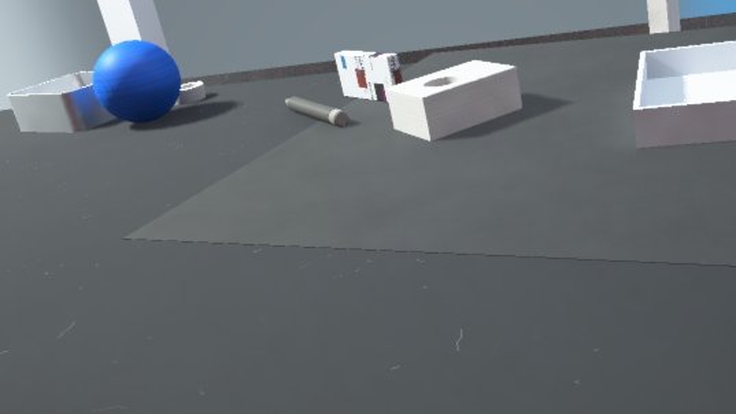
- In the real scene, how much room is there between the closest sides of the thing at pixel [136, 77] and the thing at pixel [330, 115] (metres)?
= 0.100
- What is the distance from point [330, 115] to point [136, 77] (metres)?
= 0.188
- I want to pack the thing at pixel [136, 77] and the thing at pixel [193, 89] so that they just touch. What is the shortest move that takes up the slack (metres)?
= 0.014
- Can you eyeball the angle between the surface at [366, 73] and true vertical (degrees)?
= 0
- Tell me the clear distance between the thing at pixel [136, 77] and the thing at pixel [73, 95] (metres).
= 0.023
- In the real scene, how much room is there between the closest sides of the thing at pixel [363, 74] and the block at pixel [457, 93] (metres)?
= 0.054
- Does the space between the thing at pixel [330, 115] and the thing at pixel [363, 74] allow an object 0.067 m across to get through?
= no
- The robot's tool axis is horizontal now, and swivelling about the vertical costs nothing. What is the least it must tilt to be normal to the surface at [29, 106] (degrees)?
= 0
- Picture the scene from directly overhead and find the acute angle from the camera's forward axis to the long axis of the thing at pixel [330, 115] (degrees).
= 23
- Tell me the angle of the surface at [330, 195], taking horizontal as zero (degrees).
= 0
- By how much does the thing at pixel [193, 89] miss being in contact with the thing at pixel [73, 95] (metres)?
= 0.030
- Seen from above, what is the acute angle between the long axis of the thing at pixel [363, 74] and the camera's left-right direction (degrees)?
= 55
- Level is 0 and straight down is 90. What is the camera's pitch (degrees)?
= 21
